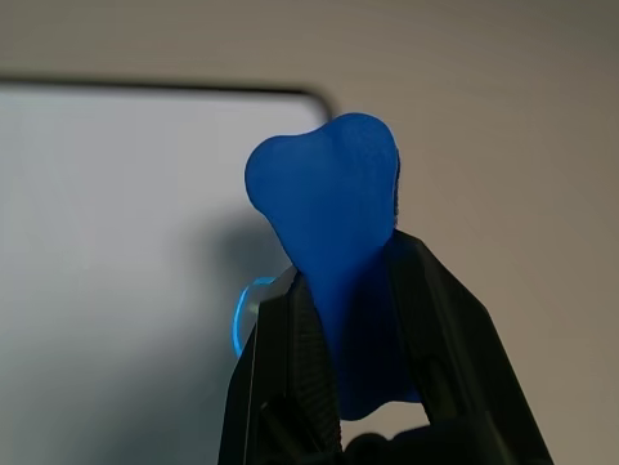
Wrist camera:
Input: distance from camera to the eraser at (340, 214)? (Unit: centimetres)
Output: I'd estimate 13.4 cm.
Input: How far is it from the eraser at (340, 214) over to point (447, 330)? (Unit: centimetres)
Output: roughly 5.1 cm
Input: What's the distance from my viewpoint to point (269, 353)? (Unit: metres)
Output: Maybe 0.105 m.
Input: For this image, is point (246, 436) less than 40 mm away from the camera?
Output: no
